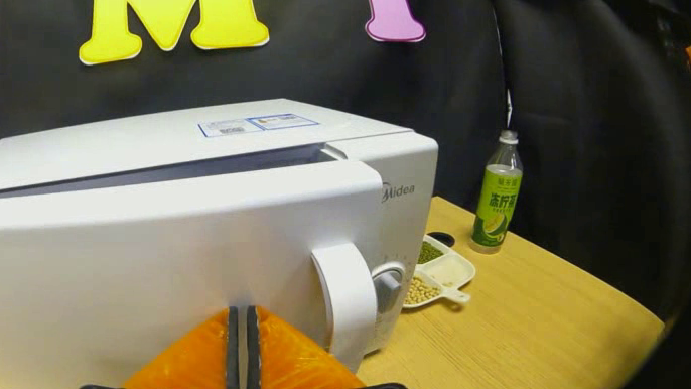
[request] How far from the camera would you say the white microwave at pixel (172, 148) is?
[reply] 15.7 centimetres.
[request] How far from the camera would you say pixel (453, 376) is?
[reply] 26.8 centimetres.
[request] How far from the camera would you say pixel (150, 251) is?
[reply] 10.3 centimetres.
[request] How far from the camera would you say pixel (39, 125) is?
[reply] 31.8 centimetres.
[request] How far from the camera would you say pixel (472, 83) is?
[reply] 74.4 centimetres.
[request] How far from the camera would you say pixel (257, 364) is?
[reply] 9.1 centimetres.
